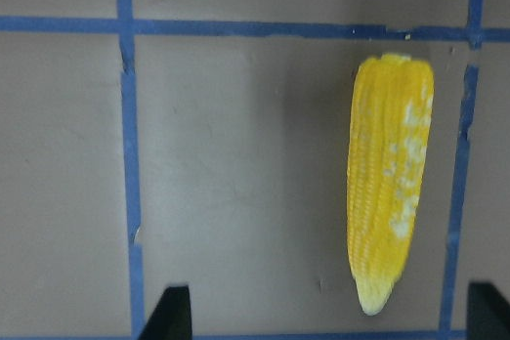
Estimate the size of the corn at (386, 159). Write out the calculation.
True size ≈ 18.3 cm
Opposite edges: (372, 314), (396, 55)
Size in the image = √((396 − 372)² + (314 − 55)²) = 260 px
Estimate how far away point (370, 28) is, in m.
0.312
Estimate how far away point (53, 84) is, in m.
0.308
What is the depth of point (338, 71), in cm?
31.8
